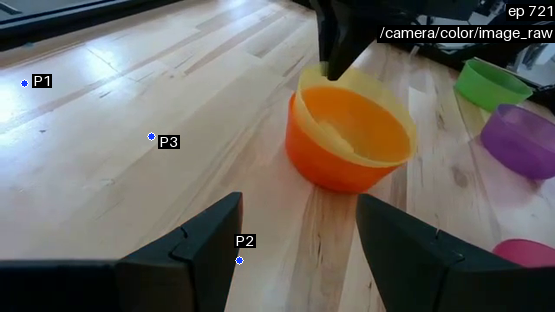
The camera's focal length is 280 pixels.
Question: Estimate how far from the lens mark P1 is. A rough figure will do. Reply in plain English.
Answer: Its depth is about 0.24 metres.

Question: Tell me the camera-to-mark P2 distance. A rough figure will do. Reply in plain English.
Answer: The depth is 0.18 metres.

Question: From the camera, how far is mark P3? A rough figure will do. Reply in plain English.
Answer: Approximately 0.24 metres.

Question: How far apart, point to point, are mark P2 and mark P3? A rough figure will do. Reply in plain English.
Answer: 0.13 metres or so.

